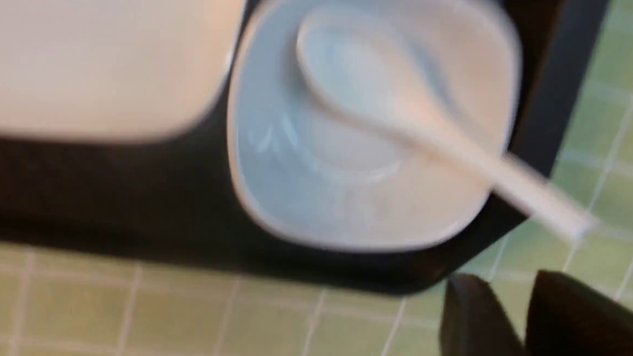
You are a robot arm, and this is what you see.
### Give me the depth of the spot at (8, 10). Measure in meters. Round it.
About 0.19 m.

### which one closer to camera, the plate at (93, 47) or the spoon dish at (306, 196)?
The plate.

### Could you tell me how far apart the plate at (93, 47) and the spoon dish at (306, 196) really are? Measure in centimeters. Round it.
About 11 cm.

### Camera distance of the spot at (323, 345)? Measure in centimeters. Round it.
About 26 cm.

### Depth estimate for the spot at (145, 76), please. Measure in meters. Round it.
About 0.21 m.

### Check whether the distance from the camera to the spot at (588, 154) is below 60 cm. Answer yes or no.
Yes.

